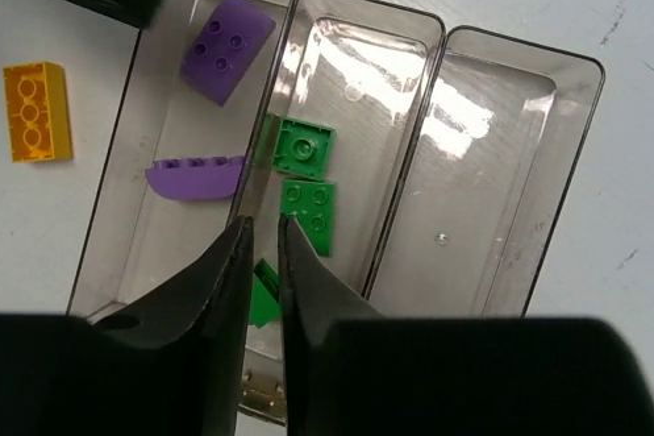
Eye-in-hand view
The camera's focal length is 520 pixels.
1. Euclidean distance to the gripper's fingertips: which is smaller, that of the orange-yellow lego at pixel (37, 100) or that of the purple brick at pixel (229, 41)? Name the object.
the purple brick
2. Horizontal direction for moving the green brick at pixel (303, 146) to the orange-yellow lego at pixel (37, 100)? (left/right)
left
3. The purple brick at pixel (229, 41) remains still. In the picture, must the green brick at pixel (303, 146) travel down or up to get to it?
up
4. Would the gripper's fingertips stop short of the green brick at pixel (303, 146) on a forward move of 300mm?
no
